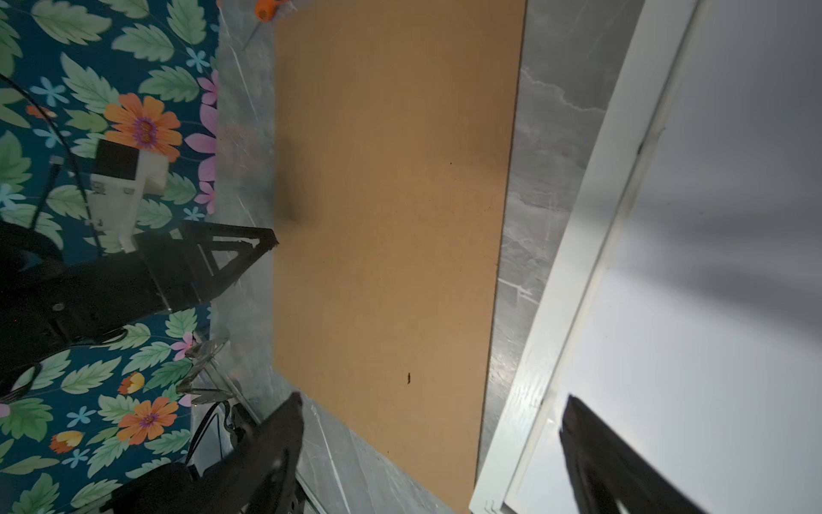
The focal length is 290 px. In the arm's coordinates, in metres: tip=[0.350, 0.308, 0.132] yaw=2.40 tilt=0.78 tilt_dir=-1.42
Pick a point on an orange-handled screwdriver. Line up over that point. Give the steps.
Orange-handled screwdriver: pixel (263, 18)
Where the gripper would land: (534, 330)
Gap right in the image: about -0.311 m
Gap up in the image: about 0.309 m
Image right, in the arm's axes = (cos(yaw), sin(yaw)) = (cos(2.40), sin(2.40)) = (-0.737, 0.675)
Image up, in the arm's axes = (-sin(yaw), cos(yaw)) = (-0.675, -0.737)
Move = gap right * image right + gap up * image up = -0.311 * (-0.737, 0.675) + 0.309 * (-0.675, -0.737) = (0.021, -0.438) m
Goal = tip + move = (0.350, 0.308) + (0.021, -0.438) = (0.371, -0.130) m
Distance to move = sqrt(0.021^2 + (-0.438)^2) = 0.439 m
Lined up already (within 0.02 m)? 0.439 >= 0.02, so no
